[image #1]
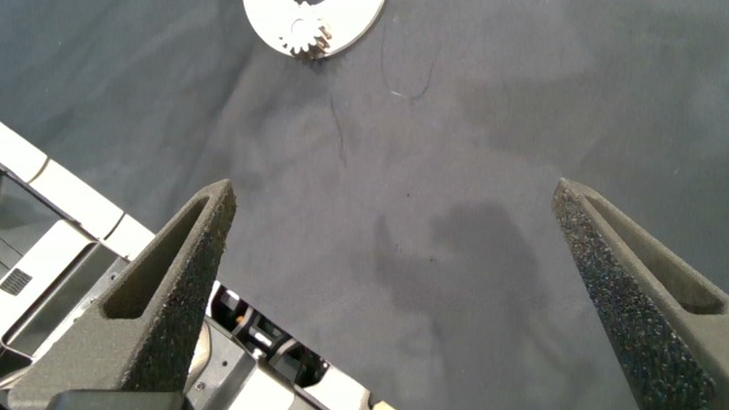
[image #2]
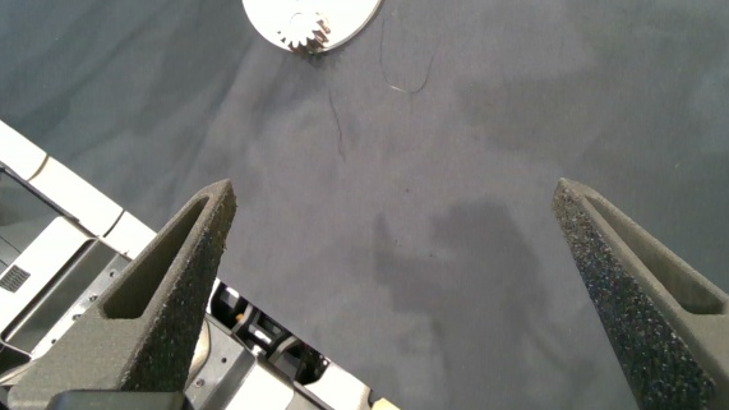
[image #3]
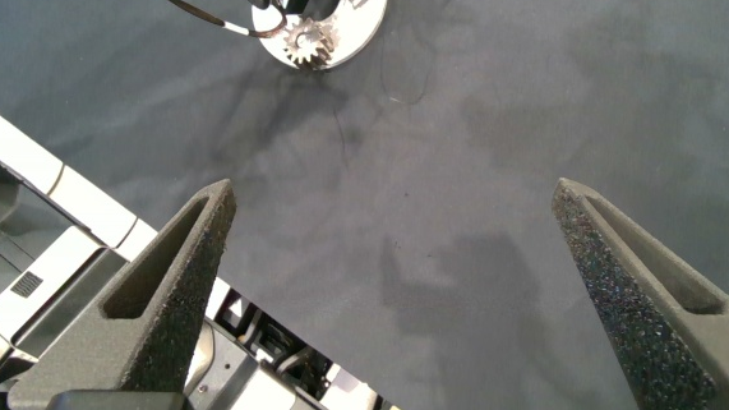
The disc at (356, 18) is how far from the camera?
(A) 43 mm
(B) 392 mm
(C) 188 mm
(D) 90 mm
(B)
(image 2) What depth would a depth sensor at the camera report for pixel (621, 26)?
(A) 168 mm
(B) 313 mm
(B)
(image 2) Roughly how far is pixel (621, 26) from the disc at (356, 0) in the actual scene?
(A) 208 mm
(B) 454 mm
(A)
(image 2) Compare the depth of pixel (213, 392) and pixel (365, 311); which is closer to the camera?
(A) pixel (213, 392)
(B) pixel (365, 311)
(B)
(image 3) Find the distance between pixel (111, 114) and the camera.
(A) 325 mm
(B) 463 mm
(B)
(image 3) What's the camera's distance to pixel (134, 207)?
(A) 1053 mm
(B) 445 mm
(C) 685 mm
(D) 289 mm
(B)
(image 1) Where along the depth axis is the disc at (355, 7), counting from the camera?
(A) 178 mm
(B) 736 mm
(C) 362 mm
(C)
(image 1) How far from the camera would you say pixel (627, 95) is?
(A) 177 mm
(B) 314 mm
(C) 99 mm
(B)
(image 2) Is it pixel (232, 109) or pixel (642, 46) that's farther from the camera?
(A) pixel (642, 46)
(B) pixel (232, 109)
(B)
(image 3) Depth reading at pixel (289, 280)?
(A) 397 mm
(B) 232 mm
(A)
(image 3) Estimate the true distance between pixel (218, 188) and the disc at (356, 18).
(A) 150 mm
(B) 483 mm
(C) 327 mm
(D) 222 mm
(C)
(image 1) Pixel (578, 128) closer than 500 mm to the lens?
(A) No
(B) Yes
(B)
